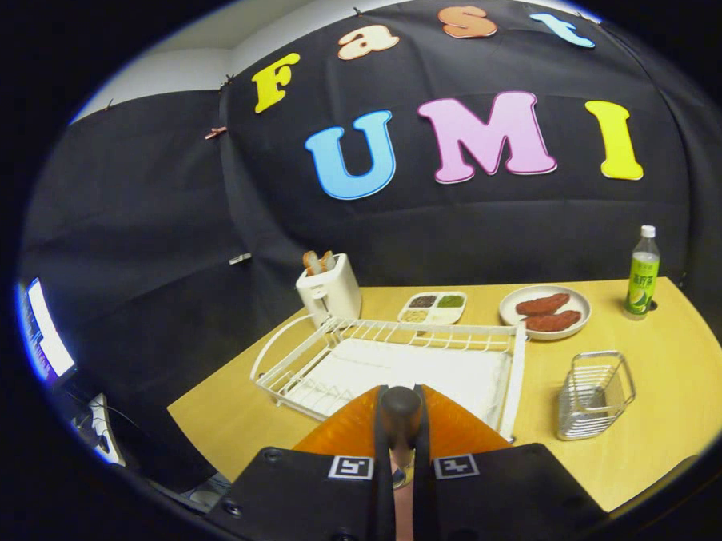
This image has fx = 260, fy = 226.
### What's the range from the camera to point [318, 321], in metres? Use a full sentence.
Measured from the camera, point [318, 321] is 0.635 metres away.

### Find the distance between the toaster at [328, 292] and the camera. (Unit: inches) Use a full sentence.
The toaster at [328, 292] lies at roughly 23.9 inches from the camera.

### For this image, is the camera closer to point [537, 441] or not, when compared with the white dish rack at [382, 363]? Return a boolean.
True

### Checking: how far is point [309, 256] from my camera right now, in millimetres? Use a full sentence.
From where the picture was taken, point [309, 256] is about 686 millimetres away.

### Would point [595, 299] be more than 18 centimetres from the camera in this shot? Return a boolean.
True

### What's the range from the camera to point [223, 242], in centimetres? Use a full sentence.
From the lens, point [223, 242] is about 101.9 centimetres away.

